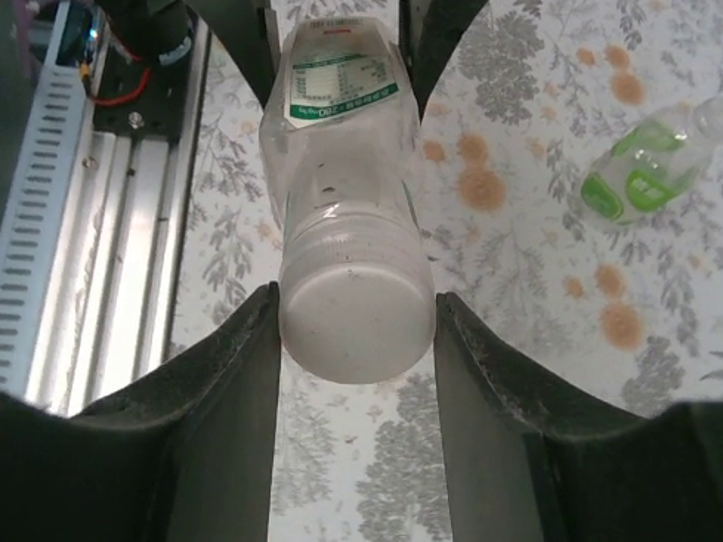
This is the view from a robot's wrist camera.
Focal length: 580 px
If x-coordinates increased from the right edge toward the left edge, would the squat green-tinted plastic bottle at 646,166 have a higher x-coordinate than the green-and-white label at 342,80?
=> no
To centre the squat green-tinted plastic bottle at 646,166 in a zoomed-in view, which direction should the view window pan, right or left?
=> right
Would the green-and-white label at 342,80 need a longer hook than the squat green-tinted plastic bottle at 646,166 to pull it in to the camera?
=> no
